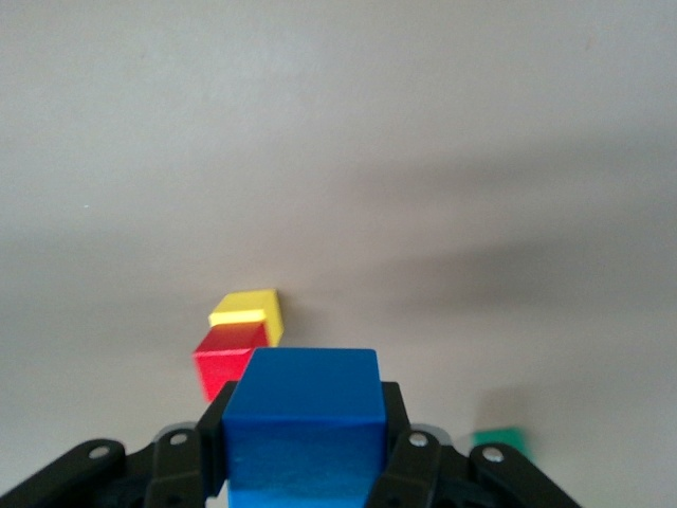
- is pixel (x=344, y=326) closer than 68 cm to the camera
= yep
- quick check: pixel (x=533, y=185) or pixel (x=26, y=334) closer to cam?
= pixel (x=533, y=185)
- depth from camera for pixel (x=635, y=447)
Answer in cm. A rough figure will do. Leave out the unit.
= 44
- Quick one: pixel (x=630, y=55) nearer the lens than pixel (x=462, y=441)?
= yep
- Depth of pixel (x=358, y=223) from the viewer? Answer in cm. A rough figure will do. Leave out the unit.
= 38
- If you measured straight from pixel (x=344, y=326) to pixel (x=630, y=55) with a ruler, what would you get? Answer in cm. A rough figure will do. Leave out the unit.
= 33
- Can you estimate how far pixel (x=462, y=441) is from pixel (x=26, y=334)? Answer in cm. A rough figure will do. Leave out the unit.
= 50
